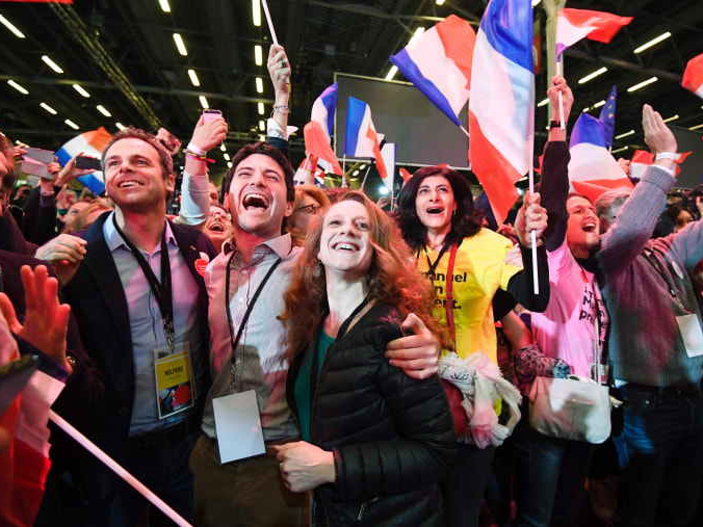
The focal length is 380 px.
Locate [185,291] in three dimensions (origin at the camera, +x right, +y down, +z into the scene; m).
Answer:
(-0.73, 0.13, 1.73)

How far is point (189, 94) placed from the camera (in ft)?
37.2

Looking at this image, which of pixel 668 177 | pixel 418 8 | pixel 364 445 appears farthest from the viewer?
pixel 418 8

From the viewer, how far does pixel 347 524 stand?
1150 millimetres

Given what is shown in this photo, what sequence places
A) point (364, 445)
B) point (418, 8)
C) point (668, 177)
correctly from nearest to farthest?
point (364, 445), point (668, 177), point (418, 8)

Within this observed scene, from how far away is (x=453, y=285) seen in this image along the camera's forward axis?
1.78m

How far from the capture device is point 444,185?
1.99 m

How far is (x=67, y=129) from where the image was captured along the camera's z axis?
16.5 metres

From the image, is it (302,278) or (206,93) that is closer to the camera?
(302,278)

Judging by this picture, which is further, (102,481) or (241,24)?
(241,24)

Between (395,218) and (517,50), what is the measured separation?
97cm

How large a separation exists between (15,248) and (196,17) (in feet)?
27.9

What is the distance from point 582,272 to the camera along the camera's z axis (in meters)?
1.97

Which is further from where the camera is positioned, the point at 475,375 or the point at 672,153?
the point at 672,153

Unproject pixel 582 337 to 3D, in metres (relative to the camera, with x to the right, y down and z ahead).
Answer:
(1.19, 0.38, 1.91)

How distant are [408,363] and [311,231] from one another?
2.23 ft

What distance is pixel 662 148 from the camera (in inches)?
77.0

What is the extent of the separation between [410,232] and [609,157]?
76.1 inches

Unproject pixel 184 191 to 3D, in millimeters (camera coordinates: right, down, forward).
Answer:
(-961, -414, 2251)

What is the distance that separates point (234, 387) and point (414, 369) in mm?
779

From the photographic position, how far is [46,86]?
1154 cm

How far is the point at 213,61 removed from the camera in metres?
10.5

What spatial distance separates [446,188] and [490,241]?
14.0 inches
